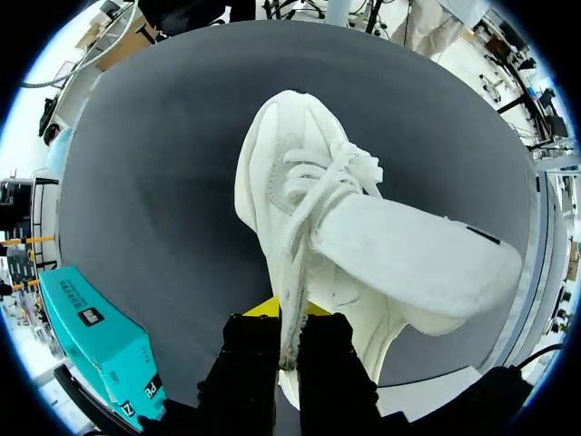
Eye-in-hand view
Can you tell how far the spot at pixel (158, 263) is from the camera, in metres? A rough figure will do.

Roughly 0.25 metres.

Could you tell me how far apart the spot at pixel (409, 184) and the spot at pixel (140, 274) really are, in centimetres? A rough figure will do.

About 45 centimetres.

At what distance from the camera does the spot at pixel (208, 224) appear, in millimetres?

240 millimetres.

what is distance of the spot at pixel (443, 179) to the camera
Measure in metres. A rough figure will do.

Maybe 0.22 metres.

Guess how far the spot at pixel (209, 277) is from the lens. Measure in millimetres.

About 241 millimetres.

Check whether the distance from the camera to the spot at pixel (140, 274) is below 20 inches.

yep

